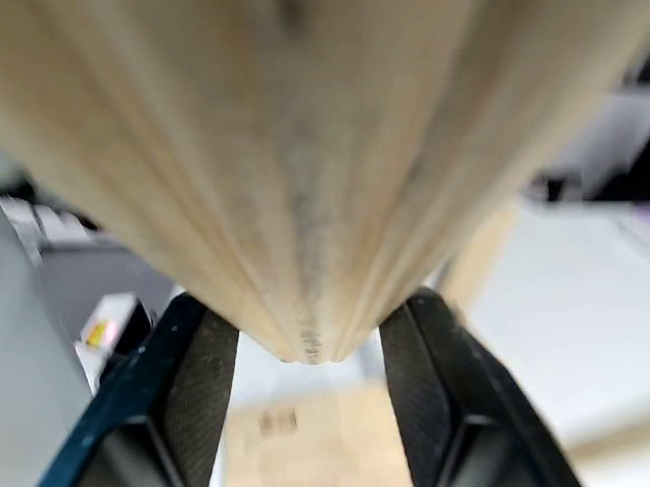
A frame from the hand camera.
- pixel (190, 336)/pixel (602, 55) closer to camera: pixel (602, 55)
- distance camera to pixel (272, 465) (millimeters): 251
- pixel (412, 215) distance from lens (millimeters): 49
- viewer distance to pixel (12, 83) (millimeters): 33
- pixel (320, 13) z-depth (millimeters): 31
- pixel (500, 62) depth (millimeters): 34
- pixel (602, 55) → pixel (320, 13) length (millimeters): 31
